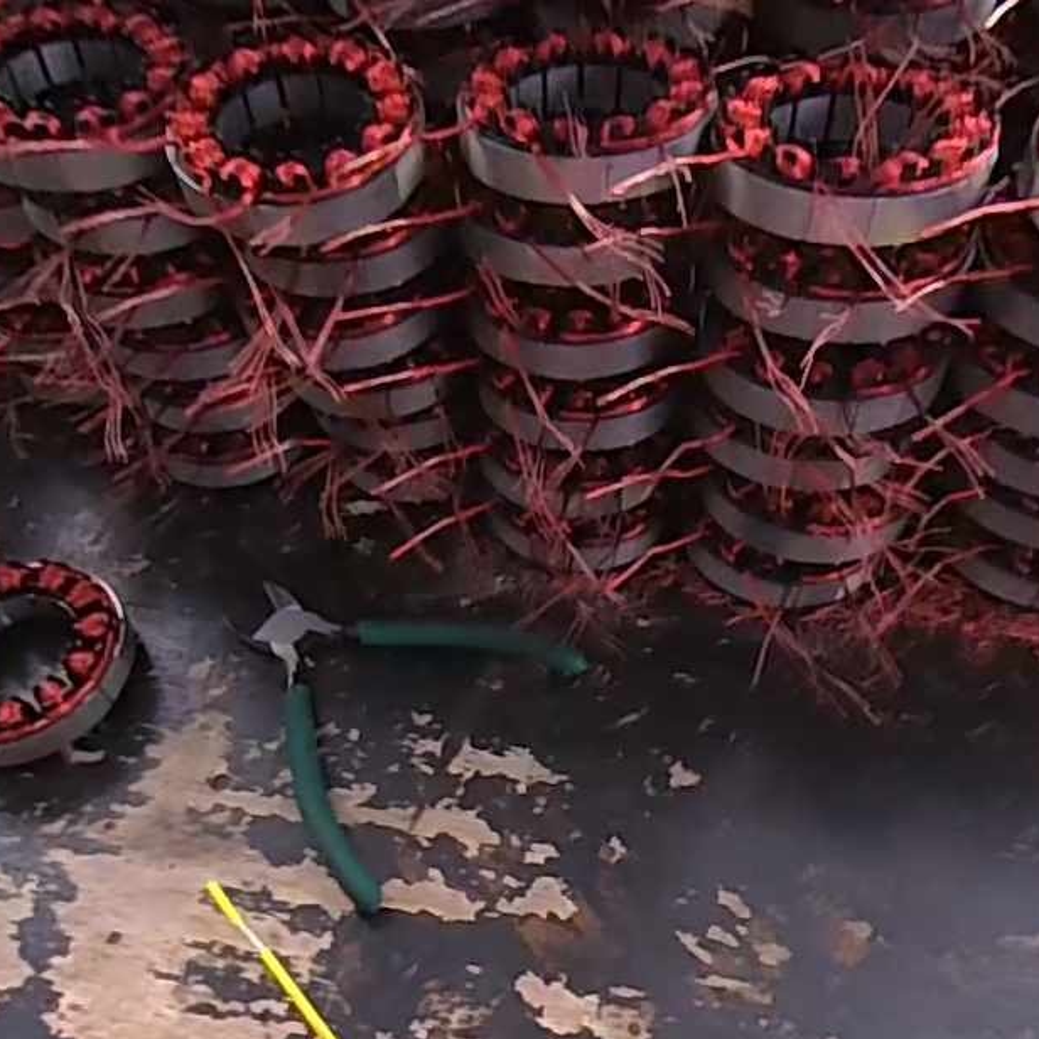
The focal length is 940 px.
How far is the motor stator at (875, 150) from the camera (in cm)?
30.8
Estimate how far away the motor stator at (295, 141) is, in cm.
33.1
